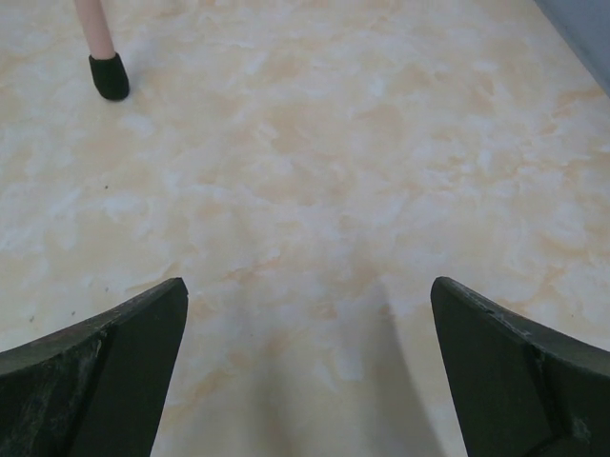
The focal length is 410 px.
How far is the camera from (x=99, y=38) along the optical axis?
240 millimetres

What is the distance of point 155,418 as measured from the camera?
0.122 meters

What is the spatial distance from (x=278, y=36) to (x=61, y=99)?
151mm

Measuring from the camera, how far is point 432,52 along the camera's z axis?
28.4 centimetres

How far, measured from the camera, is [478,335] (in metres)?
0.107

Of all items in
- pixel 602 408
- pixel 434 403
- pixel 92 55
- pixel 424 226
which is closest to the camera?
pixel 602 408

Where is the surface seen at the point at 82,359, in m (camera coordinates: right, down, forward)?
(-0.045, 0.026, 0.084)

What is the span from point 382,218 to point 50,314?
173mm

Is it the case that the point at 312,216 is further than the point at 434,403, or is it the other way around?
the point at 312,216

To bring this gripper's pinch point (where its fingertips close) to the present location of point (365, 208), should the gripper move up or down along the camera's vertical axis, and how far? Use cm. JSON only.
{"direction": "up", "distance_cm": 3.2}

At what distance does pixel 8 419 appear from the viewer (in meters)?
0.064

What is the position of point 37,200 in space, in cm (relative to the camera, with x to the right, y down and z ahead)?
(-14.9, -1.6, 23.4)

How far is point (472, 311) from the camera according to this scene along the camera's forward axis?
112 mm

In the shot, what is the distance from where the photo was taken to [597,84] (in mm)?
267

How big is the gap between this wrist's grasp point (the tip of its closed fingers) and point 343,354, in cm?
5.6

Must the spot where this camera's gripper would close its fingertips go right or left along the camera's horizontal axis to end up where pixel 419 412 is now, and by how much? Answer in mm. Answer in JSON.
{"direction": "right", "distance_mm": 48}

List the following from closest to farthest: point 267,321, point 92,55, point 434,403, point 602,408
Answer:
point 602,408 < point 434,403 < point 267,321 < point 92,55

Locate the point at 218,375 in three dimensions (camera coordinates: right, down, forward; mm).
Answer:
(-38, 66, 186)

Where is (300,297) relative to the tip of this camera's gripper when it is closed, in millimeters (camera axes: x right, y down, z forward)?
(-4, 12, 53)

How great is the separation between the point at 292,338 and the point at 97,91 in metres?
0.207

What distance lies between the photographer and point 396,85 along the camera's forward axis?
27.0 centimetres

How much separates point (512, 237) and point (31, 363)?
0.213 m

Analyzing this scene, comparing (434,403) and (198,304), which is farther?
(198,304)

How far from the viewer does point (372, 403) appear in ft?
0.584

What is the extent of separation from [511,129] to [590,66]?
90mm

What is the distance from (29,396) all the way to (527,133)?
0.887 ft

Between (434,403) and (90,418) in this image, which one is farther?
(434,403)
